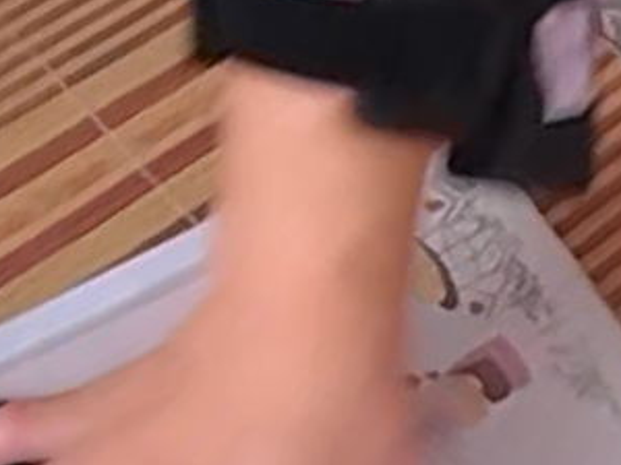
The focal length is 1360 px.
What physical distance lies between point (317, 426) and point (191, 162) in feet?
0.542

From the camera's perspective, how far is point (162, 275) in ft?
1.295

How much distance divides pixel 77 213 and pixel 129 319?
0.185 feet

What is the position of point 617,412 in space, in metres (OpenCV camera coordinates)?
(0.084, 0.050, 0.399)

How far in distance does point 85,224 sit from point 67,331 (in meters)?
0.052

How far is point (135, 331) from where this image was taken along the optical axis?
0.385 meters

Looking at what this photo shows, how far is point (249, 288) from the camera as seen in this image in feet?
1.027

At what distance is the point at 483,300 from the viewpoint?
1.334 ft

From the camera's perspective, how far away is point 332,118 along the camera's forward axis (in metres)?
0.286

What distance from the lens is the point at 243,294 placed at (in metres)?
0.314

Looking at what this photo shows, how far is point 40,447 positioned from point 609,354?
0.551 ft

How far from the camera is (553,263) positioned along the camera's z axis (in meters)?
0.418

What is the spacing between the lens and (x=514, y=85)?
0.324m

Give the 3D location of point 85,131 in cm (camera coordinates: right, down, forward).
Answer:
(-7.4, -3.4, 44.6)

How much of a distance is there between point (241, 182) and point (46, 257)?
13.1 cm

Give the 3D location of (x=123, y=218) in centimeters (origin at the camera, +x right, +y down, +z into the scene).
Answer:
(-6.0, -0.5, 43.0)

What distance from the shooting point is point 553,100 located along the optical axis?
329 mm
